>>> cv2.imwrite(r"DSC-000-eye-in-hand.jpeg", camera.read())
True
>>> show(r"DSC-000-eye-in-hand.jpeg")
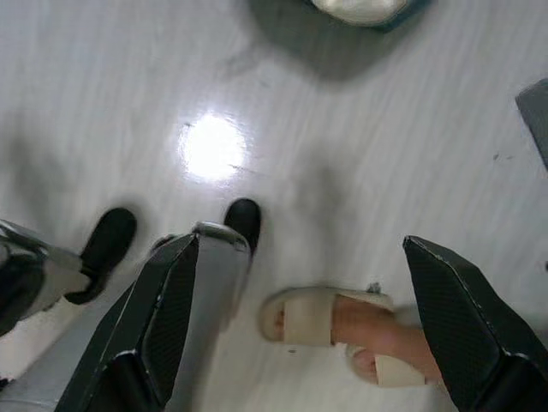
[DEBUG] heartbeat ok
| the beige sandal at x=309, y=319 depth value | 63.8 centimeters. |
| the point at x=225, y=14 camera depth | 61.2 centimeters. |
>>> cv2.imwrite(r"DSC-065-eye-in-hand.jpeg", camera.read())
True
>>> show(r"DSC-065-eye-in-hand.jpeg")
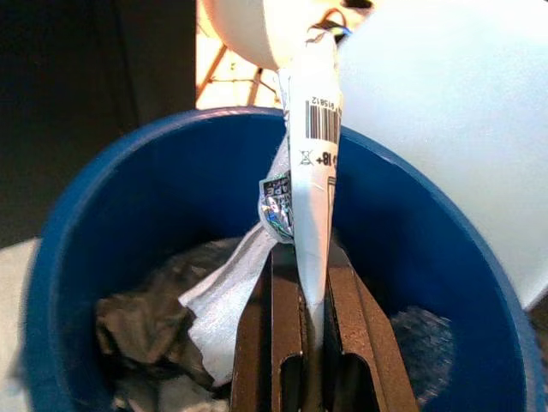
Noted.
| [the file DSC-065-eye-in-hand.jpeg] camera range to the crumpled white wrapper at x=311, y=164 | 8.0 centimeters. |
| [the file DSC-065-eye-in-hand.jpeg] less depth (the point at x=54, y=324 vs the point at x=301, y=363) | The point at x=301, y=363. |
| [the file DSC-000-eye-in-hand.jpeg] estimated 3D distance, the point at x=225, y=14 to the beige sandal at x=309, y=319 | 56.9 centimeters. |
